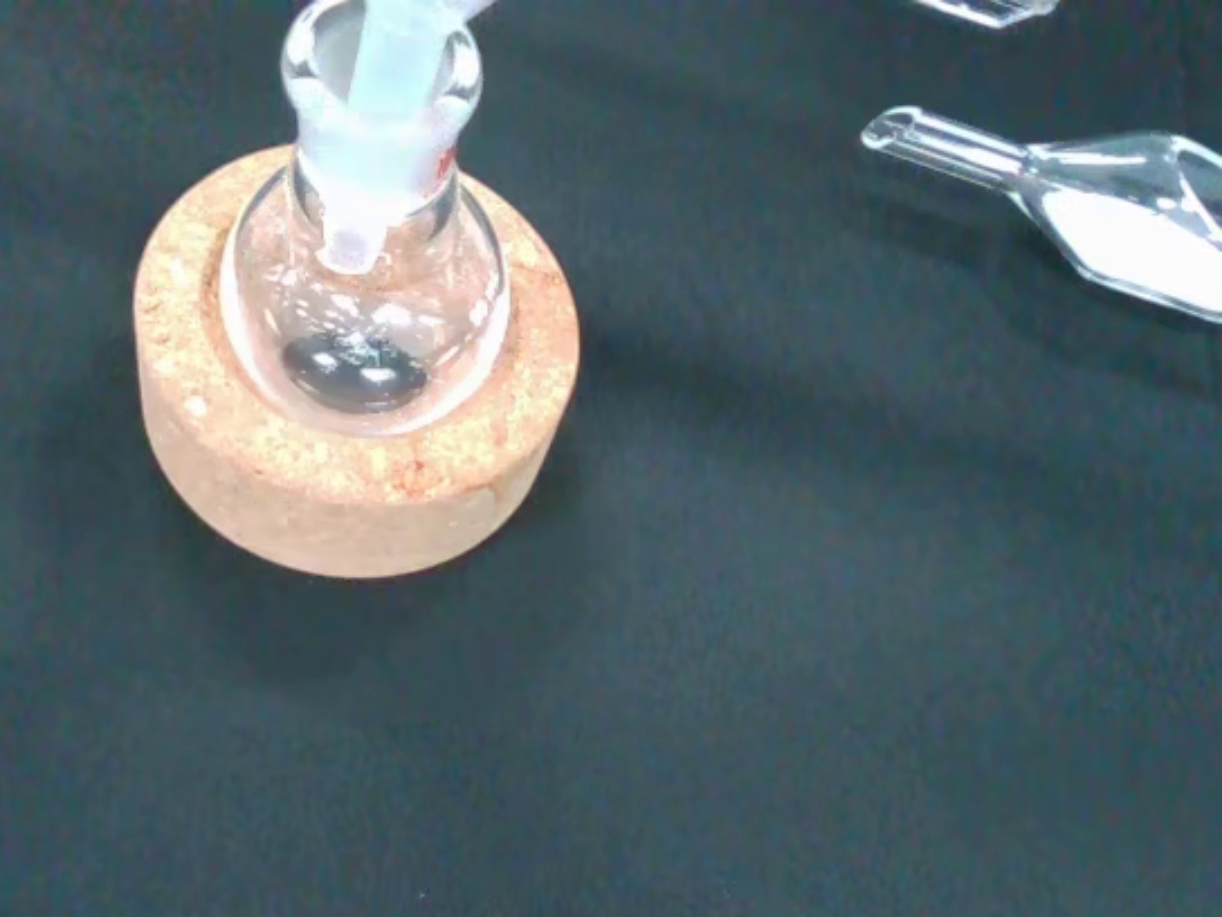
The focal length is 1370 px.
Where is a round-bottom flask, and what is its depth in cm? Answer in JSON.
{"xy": [365, 336], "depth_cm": 22.9}
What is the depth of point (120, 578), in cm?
24.1
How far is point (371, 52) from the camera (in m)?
0.191
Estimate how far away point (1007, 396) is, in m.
0.305
